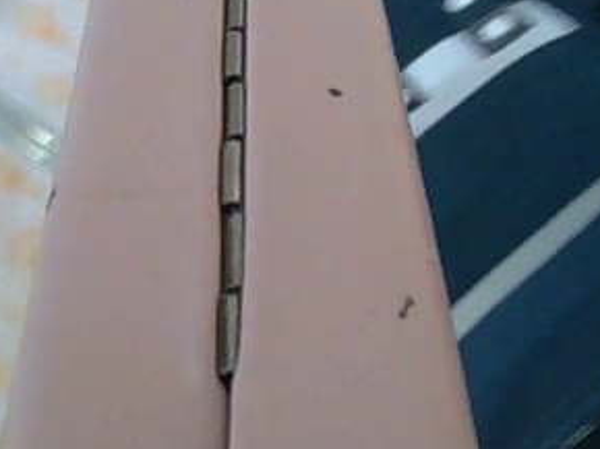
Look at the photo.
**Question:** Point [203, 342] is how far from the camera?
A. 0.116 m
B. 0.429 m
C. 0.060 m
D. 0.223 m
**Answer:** C

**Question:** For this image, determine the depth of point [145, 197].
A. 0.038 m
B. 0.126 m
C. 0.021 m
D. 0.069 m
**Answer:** D

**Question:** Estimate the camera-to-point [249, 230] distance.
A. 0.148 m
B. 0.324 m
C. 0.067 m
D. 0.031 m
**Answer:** C

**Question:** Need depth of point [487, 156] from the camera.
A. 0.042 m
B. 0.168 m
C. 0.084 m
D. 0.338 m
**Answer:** D

